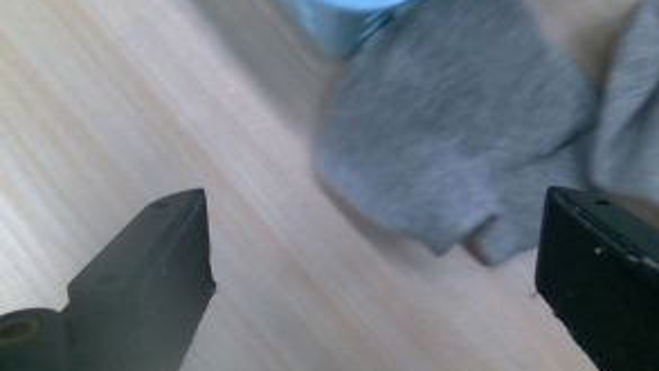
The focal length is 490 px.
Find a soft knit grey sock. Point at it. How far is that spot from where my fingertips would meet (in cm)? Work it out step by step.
Where the fingertips would meet: at (370, 217), depth ≈ 11.2 cm
Soft knit grey sock: at (459, 115), depth ≈ 17.3 cm
Forward = object depth − fingertip depth = 17.3 − 11.2 = 6.1 cm
Right of the fingertips ≈ 3.7 cm
Down from the fingertips ≈ -3.2 cm
Total distance = √(forward² + right² + down²) = √(6.1² + 3.7² + (-3.2)²) = 7.8 cm
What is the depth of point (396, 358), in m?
0.181
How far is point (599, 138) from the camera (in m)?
0.164
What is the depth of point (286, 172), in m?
0.182
